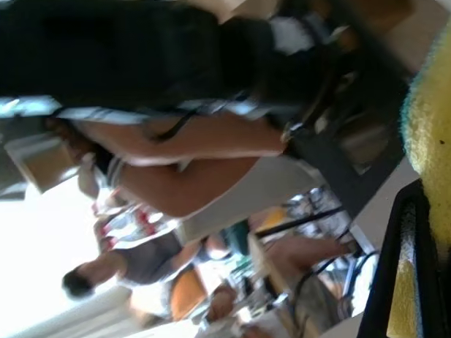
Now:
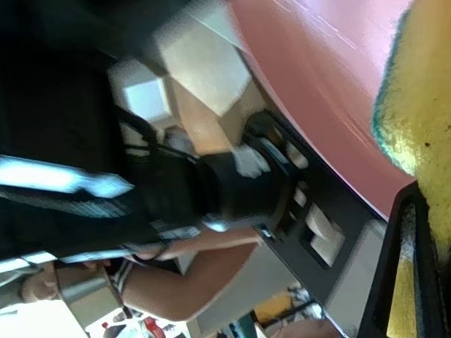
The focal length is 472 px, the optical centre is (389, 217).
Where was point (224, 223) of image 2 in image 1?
[252, 105]
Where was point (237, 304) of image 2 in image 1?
[236, 210]
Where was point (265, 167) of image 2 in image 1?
[305, 45]
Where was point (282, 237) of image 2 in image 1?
[315, 131]
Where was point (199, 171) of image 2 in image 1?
[231, 35]
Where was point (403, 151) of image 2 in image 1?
moved
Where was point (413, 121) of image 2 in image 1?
moved
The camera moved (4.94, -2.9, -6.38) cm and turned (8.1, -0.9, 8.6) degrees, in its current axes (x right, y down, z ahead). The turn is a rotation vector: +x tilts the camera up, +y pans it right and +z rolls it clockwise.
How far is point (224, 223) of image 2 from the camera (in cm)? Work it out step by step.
In image 1: (252, 105)
Lens distortion: small
Corrected for the turn = (252, 105) rotated by (-8.1, 0.9, -8.6) degrees = (253, 194)
Parallax in x = 253 − 224 = 29 px
Pixels from centre = 253 − 389 = -136 px
Depth = (focal length × move right − pixels from centre × move ahead) / parallax = (472 × 4.94 − (-136) × (-6.38)) / 29 = (2331.68 − 867.68) / 29 = 1464 / 29 = 50.5 cm
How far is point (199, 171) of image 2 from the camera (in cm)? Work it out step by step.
In image 1: (231, 35)
Lens distortion: small
Corrected for the turn = (231, 35) rotated by (-8.1, 0.9, -8.6) degrees = (226, 132)
Parallax in y = 132 − 171 = -39 px
Pixels from centre = 132 − 217 = -85 px
Depth = (focal length × move down − pixels from centre × move ahead) / parallax = (472 × (-2.9) − (-85) × (-6.38)) / (-39) = (-1368.8 − 542.3) / (-39) = -1911.1 / (-39) = 49.0 cm
